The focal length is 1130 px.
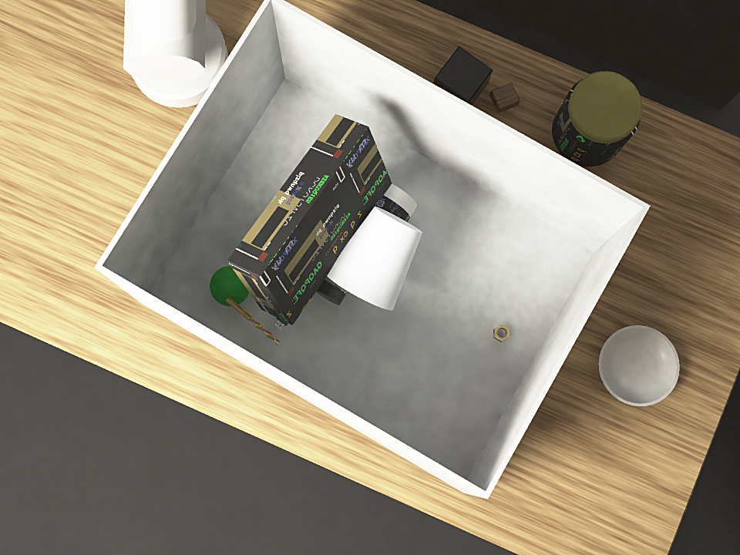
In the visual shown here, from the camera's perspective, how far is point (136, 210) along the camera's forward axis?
101.0 centimetres

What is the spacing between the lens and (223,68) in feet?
3.388

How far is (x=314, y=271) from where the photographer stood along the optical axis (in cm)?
109.3

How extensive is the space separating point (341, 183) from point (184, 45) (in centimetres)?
21.8

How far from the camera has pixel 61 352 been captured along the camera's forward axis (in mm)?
1956

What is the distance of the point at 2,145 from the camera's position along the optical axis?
124.4cm

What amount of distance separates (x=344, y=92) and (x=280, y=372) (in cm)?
34.6

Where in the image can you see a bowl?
(639, 365)

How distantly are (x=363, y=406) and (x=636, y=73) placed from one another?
1.106 m

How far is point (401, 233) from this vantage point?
1.096 meters

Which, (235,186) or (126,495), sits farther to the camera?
(126,495)

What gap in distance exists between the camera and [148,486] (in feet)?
6.303

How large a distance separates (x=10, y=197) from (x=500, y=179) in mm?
533

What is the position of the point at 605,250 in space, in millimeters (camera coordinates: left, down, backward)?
(-233, -26, -1120)

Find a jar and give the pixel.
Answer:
(597,119)

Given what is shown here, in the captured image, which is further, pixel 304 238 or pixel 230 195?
pixel 230 195

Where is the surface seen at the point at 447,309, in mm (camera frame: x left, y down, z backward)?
(-84, 34, -1218)

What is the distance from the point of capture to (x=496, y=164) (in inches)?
44.62

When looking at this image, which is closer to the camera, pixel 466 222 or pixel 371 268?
pixel 371 268
